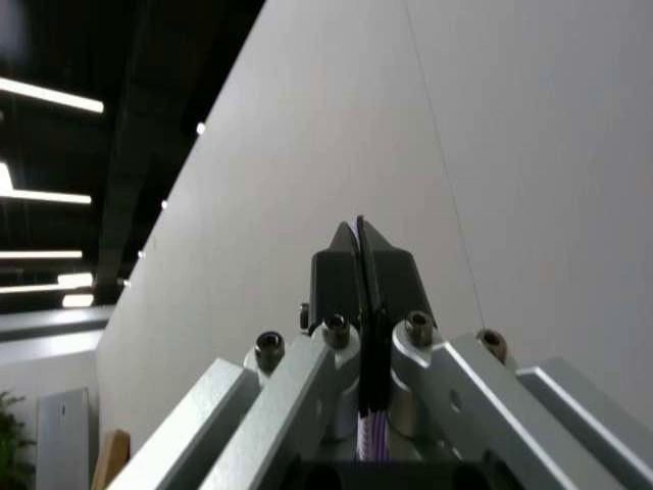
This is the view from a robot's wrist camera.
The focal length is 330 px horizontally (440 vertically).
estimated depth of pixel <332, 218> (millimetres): 783
